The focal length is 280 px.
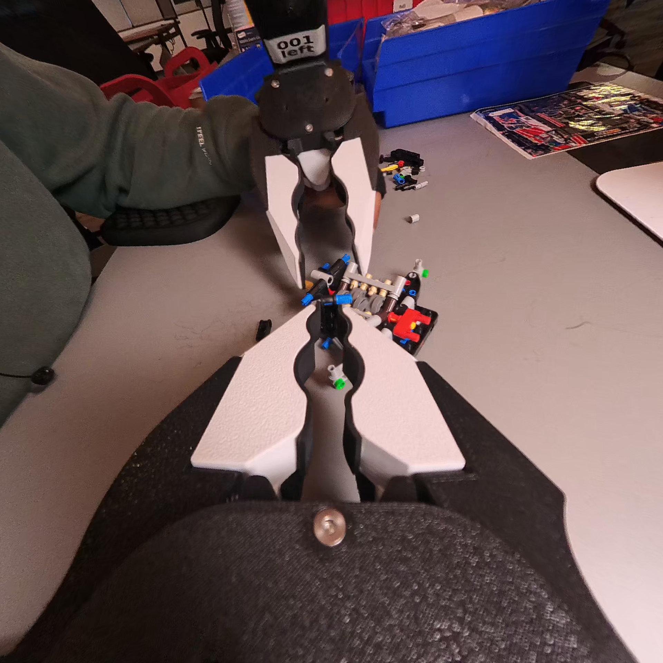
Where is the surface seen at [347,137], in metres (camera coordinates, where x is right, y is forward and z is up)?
(0.012, 0.208, 0.144)

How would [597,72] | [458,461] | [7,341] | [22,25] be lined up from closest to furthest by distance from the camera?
1. [458,461]
2. [7,341]
3. [597,72]
4. [22,25]

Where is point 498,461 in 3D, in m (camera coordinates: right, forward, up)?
(0.038, 0.064, -0.030)

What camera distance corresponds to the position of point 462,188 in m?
0.31

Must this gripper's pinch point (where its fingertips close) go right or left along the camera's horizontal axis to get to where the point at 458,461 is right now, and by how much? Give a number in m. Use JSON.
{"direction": "right", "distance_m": 0.029}

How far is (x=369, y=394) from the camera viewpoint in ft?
0.27

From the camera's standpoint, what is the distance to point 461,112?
429 millimetres

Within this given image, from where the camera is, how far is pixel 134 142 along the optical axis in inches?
12.30

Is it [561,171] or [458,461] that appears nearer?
[458,461]

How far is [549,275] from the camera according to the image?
0.717 feet

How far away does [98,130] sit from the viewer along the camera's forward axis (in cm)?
30.5

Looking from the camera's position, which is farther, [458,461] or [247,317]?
[247,317]

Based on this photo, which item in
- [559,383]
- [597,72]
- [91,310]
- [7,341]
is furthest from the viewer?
[597,72]

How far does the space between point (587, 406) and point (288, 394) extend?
178mm

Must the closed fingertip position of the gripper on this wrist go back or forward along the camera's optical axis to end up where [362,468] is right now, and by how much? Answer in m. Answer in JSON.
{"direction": "back", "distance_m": 0.077}

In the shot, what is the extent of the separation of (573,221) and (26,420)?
19.22 inches

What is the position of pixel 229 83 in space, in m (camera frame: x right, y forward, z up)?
(-0.171, 0.468, 0.417)

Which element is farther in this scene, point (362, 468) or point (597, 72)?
point (597, 72)

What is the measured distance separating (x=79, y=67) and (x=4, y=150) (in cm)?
98.5

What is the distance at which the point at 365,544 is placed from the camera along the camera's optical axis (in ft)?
0.15

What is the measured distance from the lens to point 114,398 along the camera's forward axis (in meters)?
0.22

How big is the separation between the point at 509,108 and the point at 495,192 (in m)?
0.23

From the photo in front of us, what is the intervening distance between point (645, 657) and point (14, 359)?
1.360ft

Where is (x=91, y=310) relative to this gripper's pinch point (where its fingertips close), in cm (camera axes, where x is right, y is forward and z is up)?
(-25.0, 13.8, 0.8)

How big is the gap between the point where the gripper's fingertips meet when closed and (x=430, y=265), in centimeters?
13.6

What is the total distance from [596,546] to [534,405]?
0.07 metres

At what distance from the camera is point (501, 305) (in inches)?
8.23
